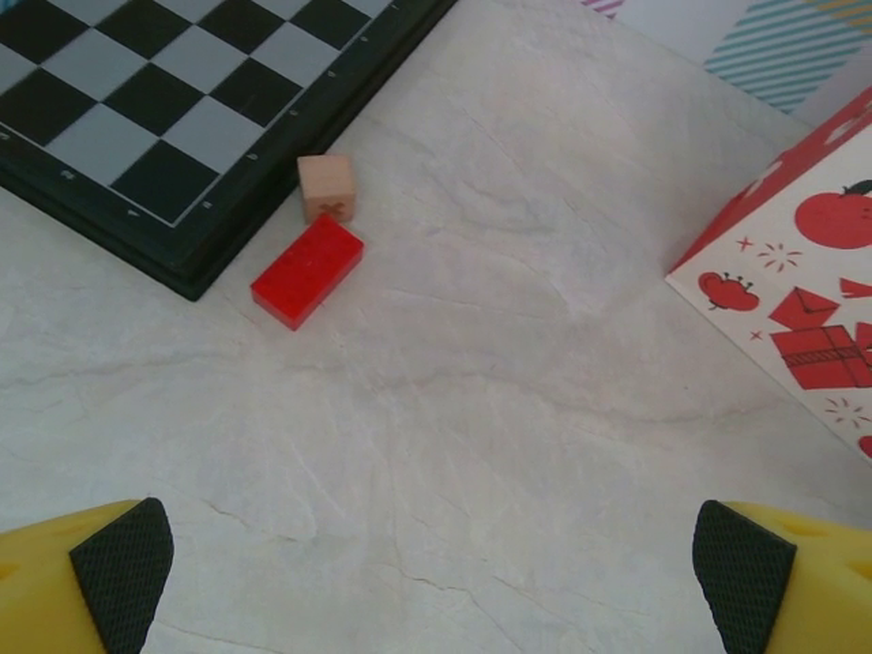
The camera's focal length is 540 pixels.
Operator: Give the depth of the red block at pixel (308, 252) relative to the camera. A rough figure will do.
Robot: about 31 centimetres
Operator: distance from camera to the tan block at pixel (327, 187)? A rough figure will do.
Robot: about 31 centimetres
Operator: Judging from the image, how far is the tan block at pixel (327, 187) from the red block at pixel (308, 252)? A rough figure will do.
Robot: about 4 centimetres
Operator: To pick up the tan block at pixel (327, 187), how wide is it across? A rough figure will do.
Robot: about 3 centimetres
